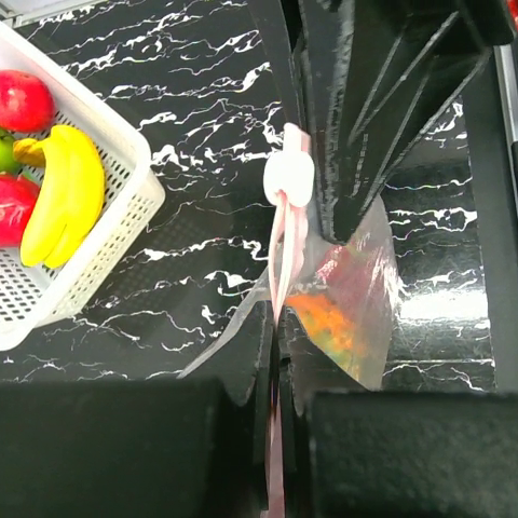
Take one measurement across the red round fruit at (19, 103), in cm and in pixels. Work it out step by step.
Actual size ≈ 7.3 cm
Opposite edges: (19, 71), (19, 131)
Size in pixels = 131 - 71 = 60 px
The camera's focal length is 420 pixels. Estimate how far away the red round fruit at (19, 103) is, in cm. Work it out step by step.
Distance from the camera = focal length * actual size / size in pixels = 420 * 7.3 / 60 = 51.1 cm
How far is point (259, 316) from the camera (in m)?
0.131
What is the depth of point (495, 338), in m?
0.387
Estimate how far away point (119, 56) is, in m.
0.576
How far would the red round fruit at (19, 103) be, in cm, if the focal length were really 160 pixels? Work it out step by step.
Distance from the camera = focal length * actual size / size in pixels = 160 * 7.3 / 60 = 19.5 cm
